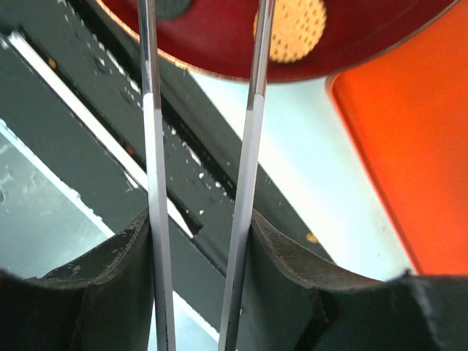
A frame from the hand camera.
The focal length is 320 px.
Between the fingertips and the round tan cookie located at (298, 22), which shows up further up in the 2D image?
the round tan cookie located at (298, 22)

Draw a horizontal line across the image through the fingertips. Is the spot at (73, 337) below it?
yes

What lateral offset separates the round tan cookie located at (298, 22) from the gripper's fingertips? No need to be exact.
7 cm to the right

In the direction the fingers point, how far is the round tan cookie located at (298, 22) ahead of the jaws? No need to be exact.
approx. 14 cm

